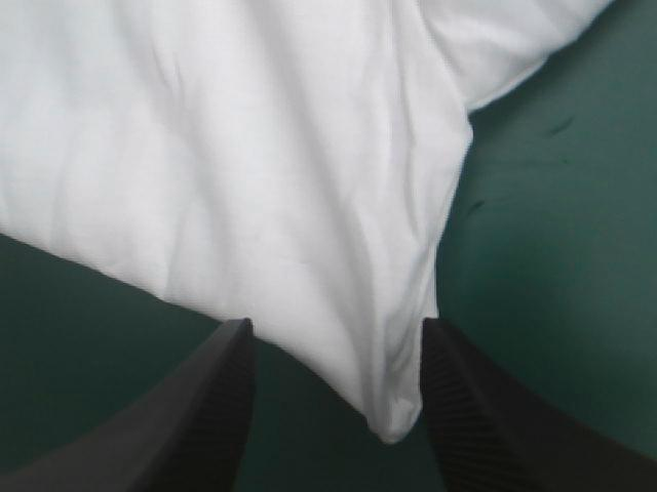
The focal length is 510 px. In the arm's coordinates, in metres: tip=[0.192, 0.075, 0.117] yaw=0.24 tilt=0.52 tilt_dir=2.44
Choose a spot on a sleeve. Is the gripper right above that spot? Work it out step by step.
Sleeve: at (494, 43)
Going straight down, the gripper lands at: (366, 333)
Error right in the image ≈ 0.036 m
Error up in the image ≈ 0.090 m
Image right, in the arm's axes = (cos(yaw), sin(yaw)) = (cos(0.24), sin(0.24)) = (0.971, 0.238)
Image up, in the arm's axes = (-sin(yaw), cos(yaw)) = (-0.238, 0.971)
Move = error right * image right + error up * image up = 0.036 * (0.971, 0.238) + 0.090 * (-0.238, 0.971) = (0.014, 0.096) m
Target = tip + move = (0.192, 0.075) + (0.014, 0.096) = (0.206, 0.171) m
Distance to move = sqrt(0.014^2 + 0.096^2) = 0.097 m
Lined up (within 0.02 m)? 0.097 >= 0.02, so no
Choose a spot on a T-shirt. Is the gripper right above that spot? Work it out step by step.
T-shirt: at (244, 158)
Going straight down, the gripper lands at: (366, 333)
Error right in the image ≈ -0.048 m
Error up in the image ≈ 0.058 m
Image right, in the arm's axes = (cos(yaw), sin(yaw)) = (cos(0.24), sin(0.24)) = (0.971, 0.238)
Image up, in the arm's axes = (-sin(yaw), cos(yaw)) = (-0.238, 0.971)
Move = error right * image right + error up * image up = -0.048 * (0.971, 0.238) + 0.058 * (-0.238, 0.971) = (-0.060, 0.045) m
Target = tip + move = (0.192, 0.075) + (-0.060, 0.045) = (0.132, 0.120) m
Distance to move = sqrt((-0.060)^2 + 0.045^2) = 0.075 m
Lined up (within 0.02 m)? 0.075 >= 0.02, so no
